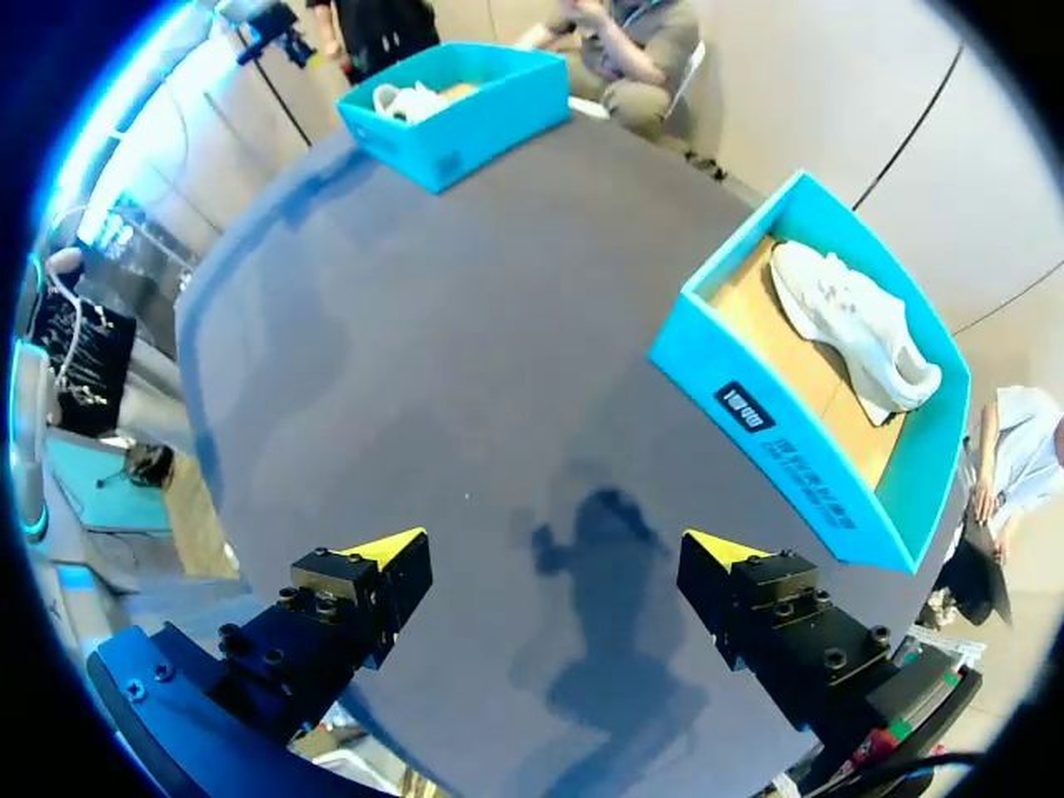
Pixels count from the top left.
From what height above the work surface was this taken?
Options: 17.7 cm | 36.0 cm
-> 36.0 cm
